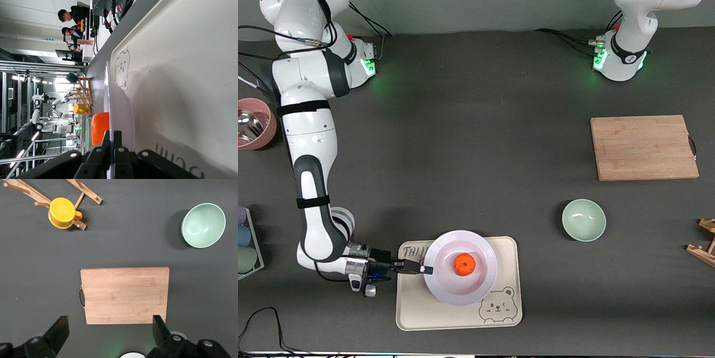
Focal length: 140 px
**Question:** To get my fingers lined up with the cutting board @ (124,295), which way and how far do I move sideways?
**Answer:** right by 2.8 cm

**Question:** How far does the arm still need to advance before the fingertips are even with the cutting board @ (124,295)?
**Answer:** roughly 39.5 cm

